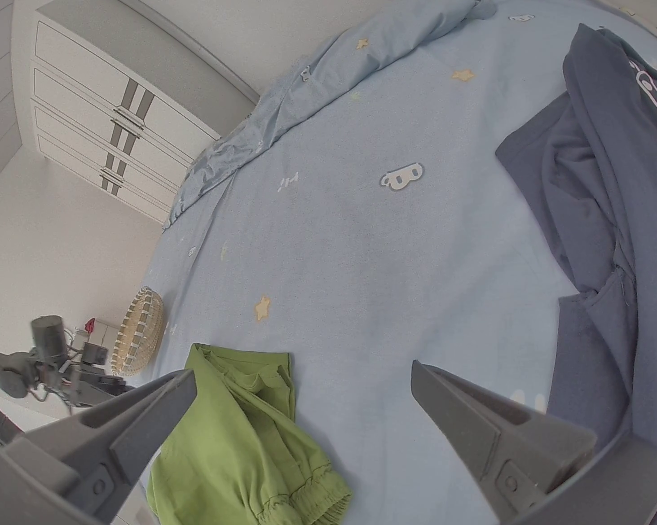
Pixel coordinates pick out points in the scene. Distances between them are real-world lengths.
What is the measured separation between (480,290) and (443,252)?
0.045 metres

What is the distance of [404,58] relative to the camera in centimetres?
37.7

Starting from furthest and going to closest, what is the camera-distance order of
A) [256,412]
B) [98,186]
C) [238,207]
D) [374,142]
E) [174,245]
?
1. [98,186]
2. [174,245]
3. [238,207]
4. [374,142]
5. [256,412]

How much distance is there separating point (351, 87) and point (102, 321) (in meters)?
3.579

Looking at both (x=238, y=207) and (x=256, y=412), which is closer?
(x=256, y=412)

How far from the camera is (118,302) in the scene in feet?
7.213

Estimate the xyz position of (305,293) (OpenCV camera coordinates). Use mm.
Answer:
(-26, 36, 267)

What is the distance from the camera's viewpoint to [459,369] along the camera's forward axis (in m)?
0.146

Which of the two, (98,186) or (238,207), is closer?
(238,207)

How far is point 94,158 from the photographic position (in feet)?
4.130

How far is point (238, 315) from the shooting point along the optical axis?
1.078 ft

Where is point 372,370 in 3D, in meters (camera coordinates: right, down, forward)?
(0.038, 0.089, 0.183)

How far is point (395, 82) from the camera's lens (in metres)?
0.355

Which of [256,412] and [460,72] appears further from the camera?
[460,72]

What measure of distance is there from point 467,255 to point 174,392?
0.685 feet

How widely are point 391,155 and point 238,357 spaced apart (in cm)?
32.6

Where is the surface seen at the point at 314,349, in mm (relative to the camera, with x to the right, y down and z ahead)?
(-13, 87, 226)

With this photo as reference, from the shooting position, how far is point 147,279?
931 mm

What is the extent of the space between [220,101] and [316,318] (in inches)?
62.96

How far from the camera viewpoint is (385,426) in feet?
0.507

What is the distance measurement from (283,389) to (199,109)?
1.505 metres

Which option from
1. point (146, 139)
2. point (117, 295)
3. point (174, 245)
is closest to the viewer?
point (174, 245)

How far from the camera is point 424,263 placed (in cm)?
19.8
